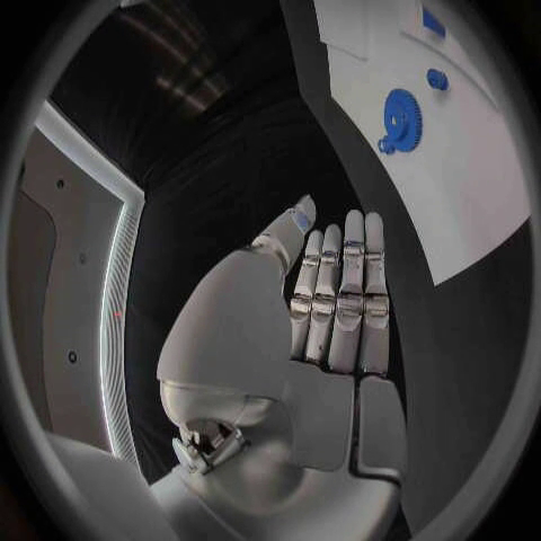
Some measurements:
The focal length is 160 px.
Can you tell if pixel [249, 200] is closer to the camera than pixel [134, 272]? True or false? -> true
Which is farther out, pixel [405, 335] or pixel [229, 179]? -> pixel [229, 179]
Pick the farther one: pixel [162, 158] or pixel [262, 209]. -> pixel [162, 158]
